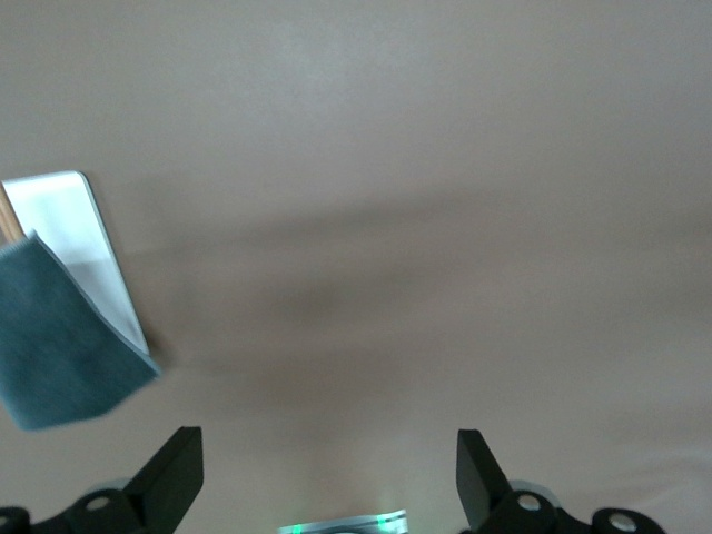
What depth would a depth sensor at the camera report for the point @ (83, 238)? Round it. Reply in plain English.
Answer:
Close to 0.50 metres.
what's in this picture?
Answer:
a teal cloth lies partly over a flat white object with a bit of wood beside it on a smooth greyish-beige surface, with black gripper parts and a shiny object with green glints along the bottom edge.
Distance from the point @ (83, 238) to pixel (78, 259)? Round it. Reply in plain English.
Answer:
Around 0.03 metres, point to point.
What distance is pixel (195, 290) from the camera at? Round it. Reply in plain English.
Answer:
0.53 metres, roughly.
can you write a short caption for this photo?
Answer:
a robot gripper's view of a mostly bare, pale surface with a few things at its edges.
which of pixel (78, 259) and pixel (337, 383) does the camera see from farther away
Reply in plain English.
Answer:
Pixel (337, 383) is further.
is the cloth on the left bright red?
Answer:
no, the cloth on the left is a dark teal colour.
